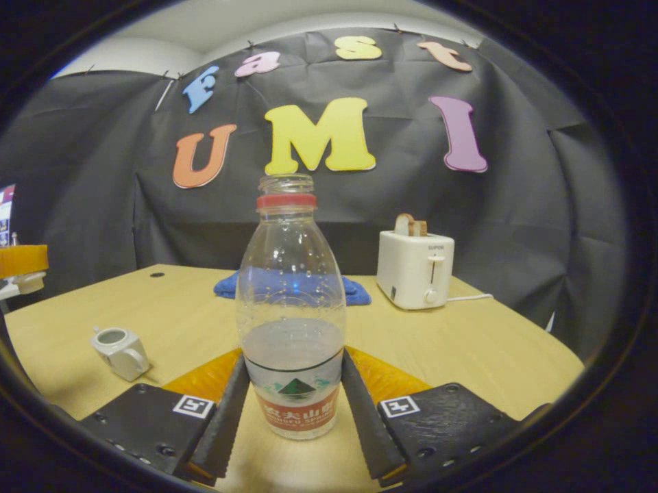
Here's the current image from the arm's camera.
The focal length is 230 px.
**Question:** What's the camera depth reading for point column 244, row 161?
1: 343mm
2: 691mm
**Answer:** 2

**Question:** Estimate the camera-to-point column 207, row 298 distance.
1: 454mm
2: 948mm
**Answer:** 1

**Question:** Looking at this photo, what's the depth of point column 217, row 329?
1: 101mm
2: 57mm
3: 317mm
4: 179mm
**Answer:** 3

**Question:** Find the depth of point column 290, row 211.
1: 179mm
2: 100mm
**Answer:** 2

